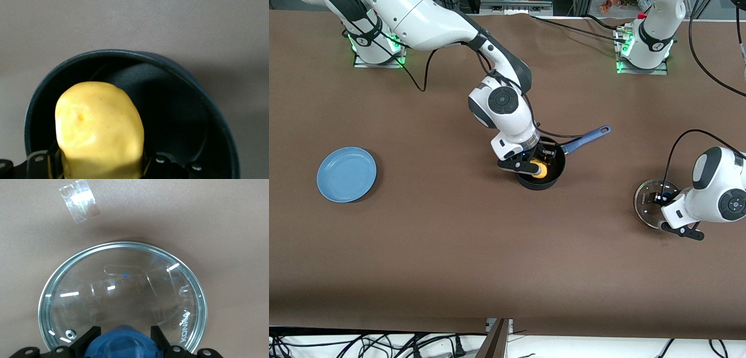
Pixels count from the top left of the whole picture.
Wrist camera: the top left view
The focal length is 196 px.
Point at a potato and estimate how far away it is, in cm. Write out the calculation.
Location: (99, 134)
Opposite edges: (56, 136), (144, 136)
Apparent size = 144 − 56 = 88 px
True size ≈ 5.5 cm
Depth = focal length × true size ÷ apparent size = 196 × 5.5 ÷ 88 = 12.2 cm
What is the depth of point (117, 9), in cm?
22.0
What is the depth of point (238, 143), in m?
0.197
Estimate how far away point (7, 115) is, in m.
0.297
